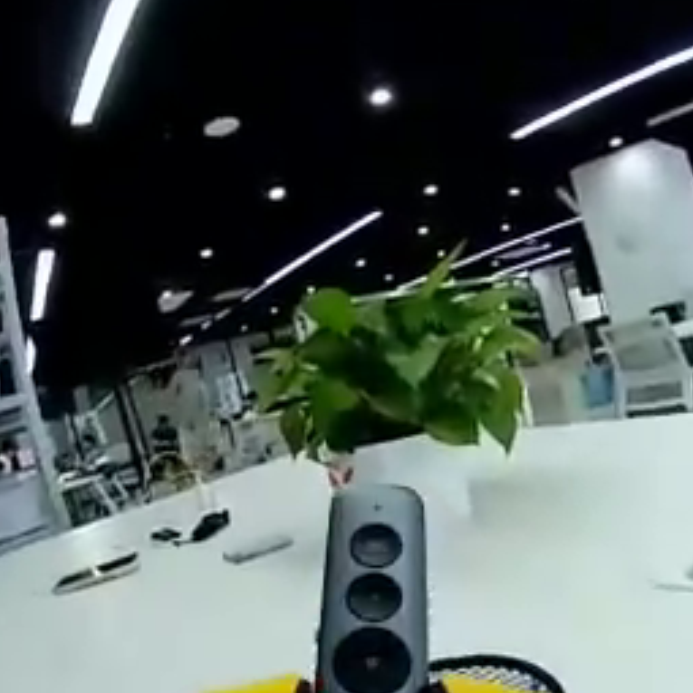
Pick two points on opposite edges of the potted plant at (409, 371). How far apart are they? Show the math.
Physical size ≈ 27.5 cm
Edge pixels: (314, 329), (518, 420)
Apparent size = √((518 − 314)² + (420 − 329)²) = 223 px
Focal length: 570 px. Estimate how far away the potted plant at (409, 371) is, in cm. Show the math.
Distance from the camera = focal length × physical size / apparent size = 570 × 27.5 / 223 = 70.3 cm
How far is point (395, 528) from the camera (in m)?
0.133
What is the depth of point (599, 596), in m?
0.422
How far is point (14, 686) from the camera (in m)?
0.503
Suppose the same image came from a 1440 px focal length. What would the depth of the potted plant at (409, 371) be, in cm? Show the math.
Distance from the camera = focal length × physical size / apparent size = 1440 × 27.5 / 223 = 177.6 cm
